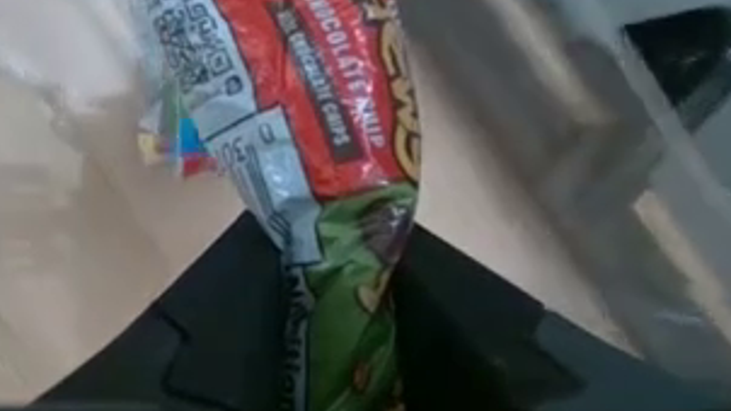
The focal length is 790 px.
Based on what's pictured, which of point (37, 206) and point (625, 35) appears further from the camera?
point (625, 35)

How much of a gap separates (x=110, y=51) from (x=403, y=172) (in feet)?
0.496

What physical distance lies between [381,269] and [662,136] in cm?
17.0

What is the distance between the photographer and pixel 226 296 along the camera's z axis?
7.7cm

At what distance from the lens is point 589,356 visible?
7.3 centimetres

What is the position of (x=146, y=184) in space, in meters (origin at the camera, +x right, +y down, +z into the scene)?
(-0.063, -0.006, 0.218)

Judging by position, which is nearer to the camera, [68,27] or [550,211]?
[68,27]

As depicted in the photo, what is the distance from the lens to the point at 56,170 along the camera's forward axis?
210mm

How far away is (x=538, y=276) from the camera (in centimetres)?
25.4

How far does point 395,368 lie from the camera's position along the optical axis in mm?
94

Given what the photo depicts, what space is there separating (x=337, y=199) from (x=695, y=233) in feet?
0.613

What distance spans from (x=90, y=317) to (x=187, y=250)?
0.033m

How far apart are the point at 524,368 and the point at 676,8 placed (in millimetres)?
221

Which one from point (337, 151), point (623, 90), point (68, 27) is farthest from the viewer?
point (623, 90)

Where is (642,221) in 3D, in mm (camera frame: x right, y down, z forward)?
(78, 4, 241)

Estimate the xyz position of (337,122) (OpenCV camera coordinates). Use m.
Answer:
(-0.003, -0.009, 0.085)

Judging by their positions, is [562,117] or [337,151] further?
[562,117]

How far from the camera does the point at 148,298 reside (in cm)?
22.1

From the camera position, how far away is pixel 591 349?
0.243 feet

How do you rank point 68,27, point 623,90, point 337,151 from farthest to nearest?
point 623,90
point 68,27
point 337,151

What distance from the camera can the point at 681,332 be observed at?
0.836ft

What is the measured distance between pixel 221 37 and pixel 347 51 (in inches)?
0.56

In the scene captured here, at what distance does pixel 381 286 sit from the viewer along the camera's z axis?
0.089 m
